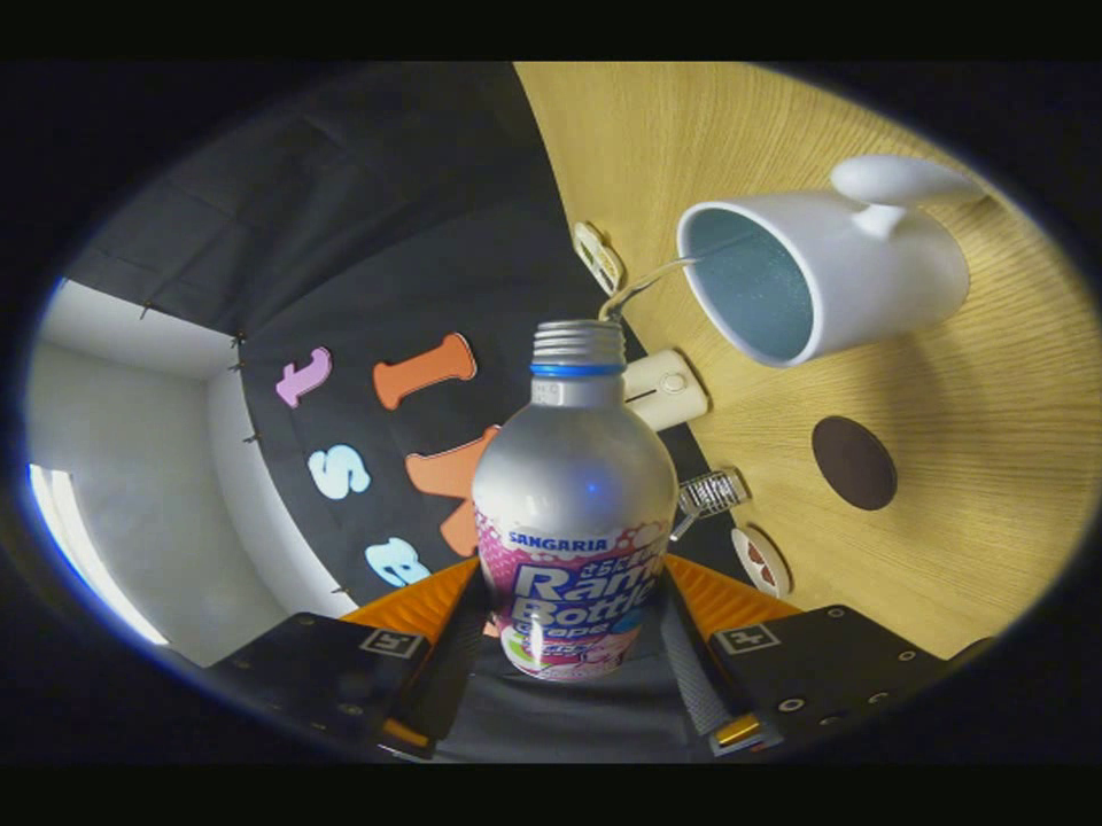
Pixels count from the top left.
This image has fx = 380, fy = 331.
With 12 o'clock as straight ahead, which is closer to the direction of the white cup for a viewer at the camera looking where it looks: 9 o'clock or 3 o'clock?
Options: 3 o'clock | 9 o'clock
Answer: 3 o'clock
To push the round dark brown coaster at <852, 457> off the nearer of the photo's left and right edges, which side of it do I poke, right or left?
Options: right | left
Answer: left
If the gripper were directly over the white cup but should be over the bottle at <576, 474>, which way should it shift to correct the error, left or right?
Options: right | left
Answer: left
